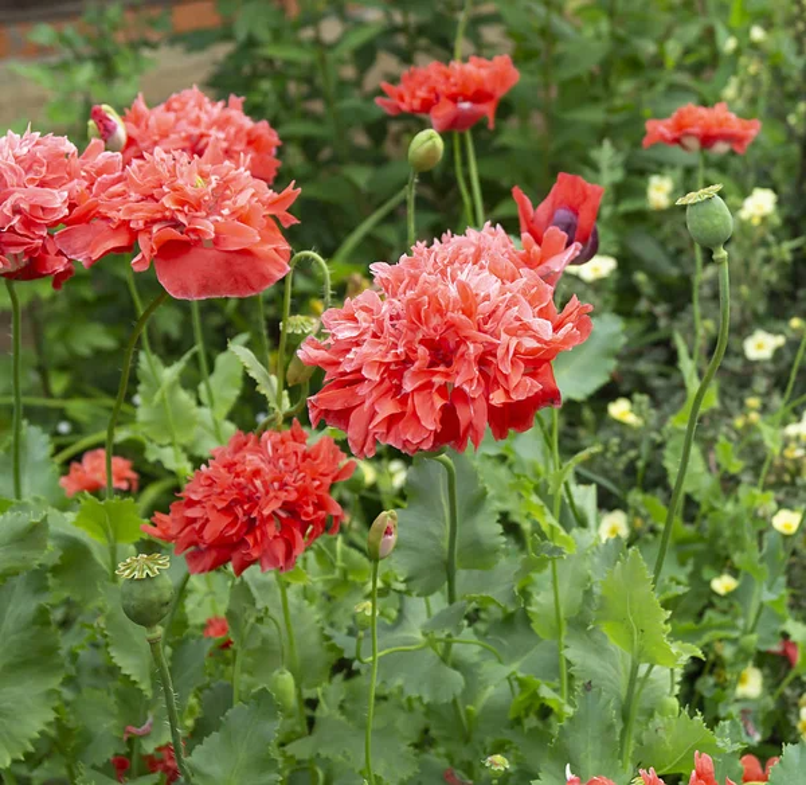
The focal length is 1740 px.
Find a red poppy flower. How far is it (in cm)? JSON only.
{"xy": [445, 348], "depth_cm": 64.6}
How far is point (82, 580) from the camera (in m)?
0.825
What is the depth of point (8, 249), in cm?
68.4
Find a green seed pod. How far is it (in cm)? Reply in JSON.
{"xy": [145, 589], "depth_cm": 64.0}
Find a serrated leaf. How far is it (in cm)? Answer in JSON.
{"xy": [435, 526], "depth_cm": 79.0}
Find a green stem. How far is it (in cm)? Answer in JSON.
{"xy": [699, 405], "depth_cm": 67.1}
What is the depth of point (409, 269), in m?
0.663
